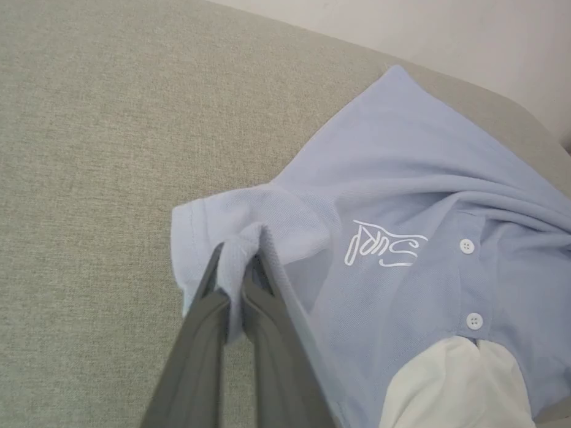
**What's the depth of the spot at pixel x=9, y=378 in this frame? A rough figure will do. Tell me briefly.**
Close to 5 inches.

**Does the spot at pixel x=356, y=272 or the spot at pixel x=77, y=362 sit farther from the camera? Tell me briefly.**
I think the spot at pixel x=356, y=272.

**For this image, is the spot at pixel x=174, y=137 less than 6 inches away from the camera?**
no

